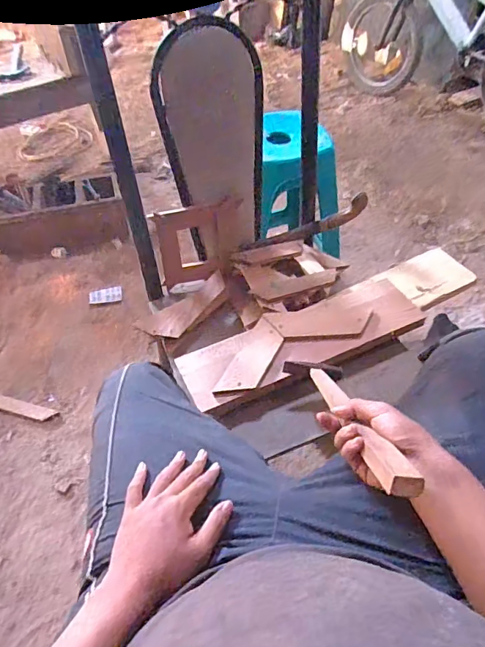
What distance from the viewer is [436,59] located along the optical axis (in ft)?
7.364

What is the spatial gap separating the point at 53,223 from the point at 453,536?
1.517 metres

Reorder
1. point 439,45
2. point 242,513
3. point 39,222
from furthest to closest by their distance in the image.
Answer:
point 439,45, point 39,222, point 242,513

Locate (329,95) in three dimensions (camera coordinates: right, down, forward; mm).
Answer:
(475, -1244, 2587)

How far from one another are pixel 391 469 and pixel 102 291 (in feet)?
4.013

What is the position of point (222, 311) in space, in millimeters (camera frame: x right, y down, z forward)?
(-37, -22, 871)

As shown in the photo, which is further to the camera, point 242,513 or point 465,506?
point 242,513

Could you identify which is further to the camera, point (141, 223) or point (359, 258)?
point (359, 258)

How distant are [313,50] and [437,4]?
1785 mm

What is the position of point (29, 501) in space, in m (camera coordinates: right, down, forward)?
(-0.490, 0.409, 1.089)

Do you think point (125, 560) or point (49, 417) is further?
point (49, 417)

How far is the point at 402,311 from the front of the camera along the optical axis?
816mm

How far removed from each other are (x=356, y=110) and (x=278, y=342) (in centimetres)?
185.9

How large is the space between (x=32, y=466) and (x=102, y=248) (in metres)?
0.765

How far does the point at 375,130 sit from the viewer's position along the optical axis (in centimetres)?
224.3

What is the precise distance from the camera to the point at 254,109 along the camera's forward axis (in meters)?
0.809

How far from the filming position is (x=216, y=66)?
28.98 inches

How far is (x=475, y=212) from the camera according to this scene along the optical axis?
1811 mm

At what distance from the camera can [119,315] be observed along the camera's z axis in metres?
1.452

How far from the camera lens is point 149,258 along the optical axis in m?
0.880

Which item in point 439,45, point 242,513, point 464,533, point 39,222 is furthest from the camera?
point 439,45

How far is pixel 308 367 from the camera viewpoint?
0.724 meters

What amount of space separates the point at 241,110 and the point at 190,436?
1.767ft
